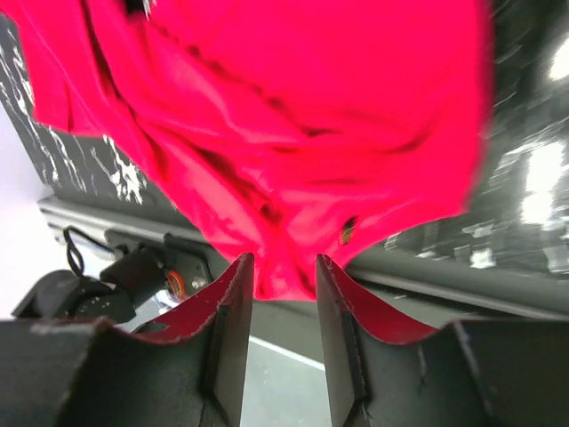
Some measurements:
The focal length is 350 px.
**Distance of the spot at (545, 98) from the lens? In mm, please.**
169

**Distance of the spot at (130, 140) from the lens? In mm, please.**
308

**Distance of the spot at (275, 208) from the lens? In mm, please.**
291

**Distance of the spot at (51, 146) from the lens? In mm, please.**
472

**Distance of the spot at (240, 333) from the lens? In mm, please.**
108

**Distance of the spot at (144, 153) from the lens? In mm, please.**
302

